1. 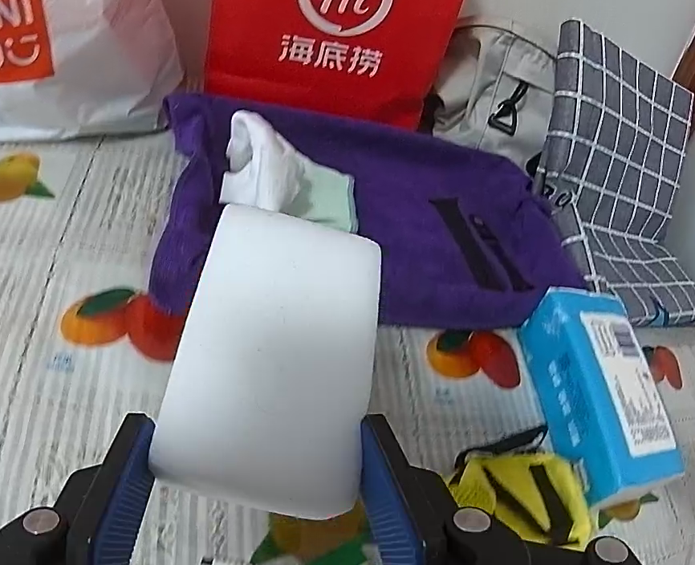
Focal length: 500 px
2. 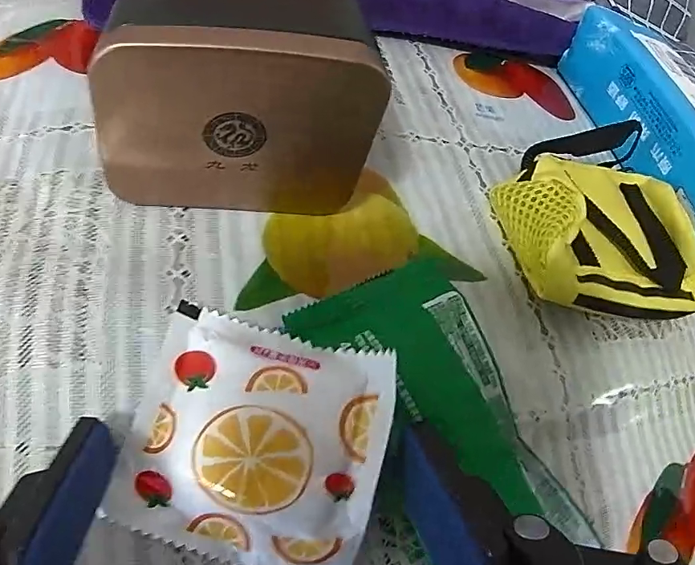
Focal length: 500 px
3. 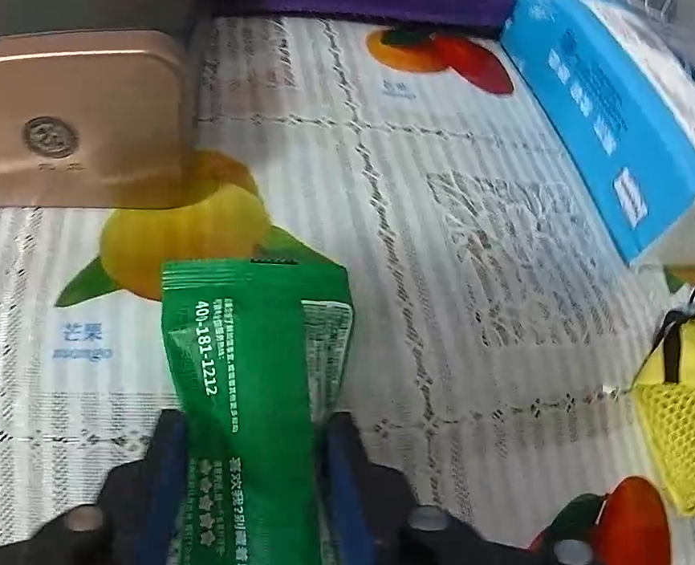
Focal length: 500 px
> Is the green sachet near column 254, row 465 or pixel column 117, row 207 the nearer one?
Should be the green sachet near column 254, row 465.
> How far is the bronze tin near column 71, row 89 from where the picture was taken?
Its depth is about 106 mm.
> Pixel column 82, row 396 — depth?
The depth is 117 mm.
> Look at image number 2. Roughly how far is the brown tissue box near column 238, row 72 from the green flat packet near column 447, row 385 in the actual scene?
It comes to 100 mm.
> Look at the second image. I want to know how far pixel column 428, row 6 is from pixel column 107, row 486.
~260 mm
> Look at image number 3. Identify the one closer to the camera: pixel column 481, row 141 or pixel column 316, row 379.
Pixel column 316, row 379 is the nearer one.
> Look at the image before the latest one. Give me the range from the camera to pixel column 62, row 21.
It's 197 mm away.
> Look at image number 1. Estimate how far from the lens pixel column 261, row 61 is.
I'd say 427 mm.
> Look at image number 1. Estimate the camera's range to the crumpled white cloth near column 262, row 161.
The camera is 339 mm from the crumpled white cloth near column 262, row 161.
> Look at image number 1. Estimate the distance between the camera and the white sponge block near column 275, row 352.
I'd estimate 119 mm.
